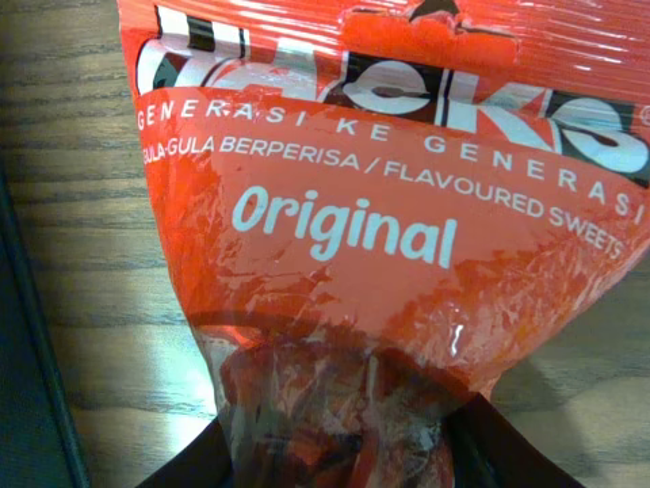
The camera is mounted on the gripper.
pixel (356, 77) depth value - 9.9 cm.
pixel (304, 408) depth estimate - 6.8 cm.
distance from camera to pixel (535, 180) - 8.1 cm.
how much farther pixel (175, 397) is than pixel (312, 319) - 5.7 cm.
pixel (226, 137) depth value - 8.7 cm.
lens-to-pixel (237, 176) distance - 8.4 cm.
